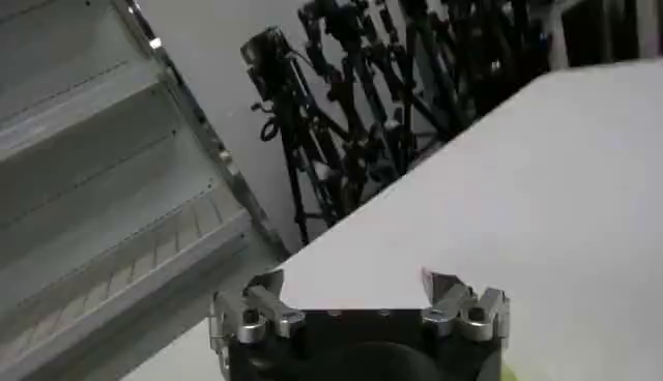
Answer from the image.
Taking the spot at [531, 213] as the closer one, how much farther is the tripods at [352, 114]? Approximately 27.8 inches.
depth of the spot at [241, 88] Approximately 49.5 inches.
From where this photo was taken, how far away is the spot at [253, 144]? Approximately 51.0 inches.
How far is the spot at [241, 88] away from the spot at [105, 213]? Approximately 24.3 inches.
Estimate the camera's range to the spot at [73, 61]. Approximately 37.2 inches.
